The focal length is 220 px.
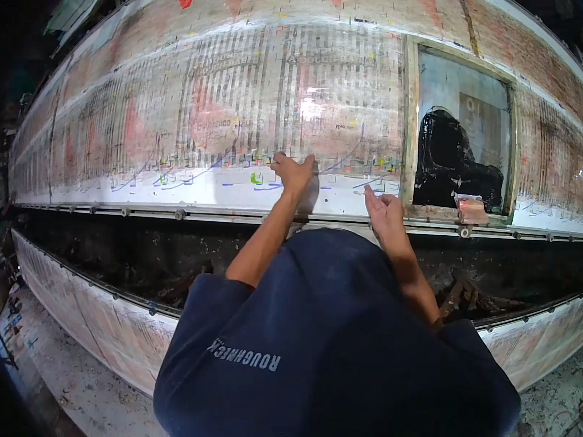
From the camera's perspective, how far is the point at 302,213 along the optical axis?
2.034 feet

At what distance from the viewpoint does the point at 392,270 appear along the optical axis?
40.2 cm

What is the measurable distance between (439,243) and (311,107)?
134.1 cm

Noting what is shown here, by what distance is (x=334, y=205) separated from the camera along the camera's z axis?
623mm

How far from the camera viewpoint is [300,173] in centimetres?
48.9

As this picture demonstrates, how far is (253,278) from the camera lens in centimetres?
38.8

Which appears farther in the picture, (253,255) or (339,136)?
(339,136)

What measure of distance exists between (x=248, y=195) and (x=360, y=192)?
1.052ft

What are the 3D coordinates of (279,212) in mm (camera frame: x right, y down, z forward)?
(-24, -12, 450)

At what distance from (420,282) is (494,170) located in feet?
1.696

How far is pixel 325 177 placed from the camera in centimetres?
61.2

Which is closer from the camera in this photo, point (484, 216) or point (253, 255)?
point (253, 255)

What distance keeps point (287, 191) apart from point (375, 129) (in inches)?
12.41

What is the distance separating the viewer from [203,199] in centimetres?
67.4

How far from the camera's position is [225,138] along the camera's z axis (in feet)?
2.043

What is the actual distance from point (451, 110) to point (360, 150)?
32.8 centimetres

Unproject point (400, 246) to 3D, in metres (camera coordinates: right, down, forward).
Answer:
(0.223, 0.057, 0.421)

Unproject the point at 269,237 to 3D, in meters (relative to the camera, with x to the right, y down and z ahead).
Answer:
(-0.043, 0.036, 0.430)

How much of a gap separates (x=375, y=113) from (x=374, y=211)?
0.281 metres

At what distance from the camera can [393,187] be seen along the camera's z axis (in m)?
0.584
